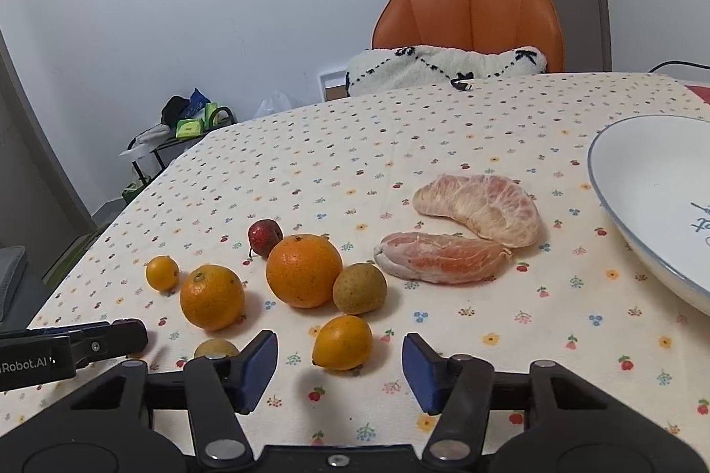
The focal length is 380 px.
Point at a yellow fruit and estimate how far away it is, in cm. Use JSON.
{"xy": [343, 345], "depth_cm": 16.6}
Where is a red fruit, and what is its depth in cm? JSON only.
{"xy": [263, 234], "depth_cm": 25.2}
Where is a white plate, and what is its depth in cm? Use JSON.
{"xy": [662, 173], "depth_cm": 19.5}
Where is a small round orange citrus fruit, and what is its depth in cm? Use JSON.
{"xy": [212, 294], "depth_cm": 20.4}
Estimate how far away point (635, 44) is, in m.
1.01
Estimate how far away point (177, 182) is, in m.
0.44
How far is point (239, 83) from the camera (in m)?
1.78
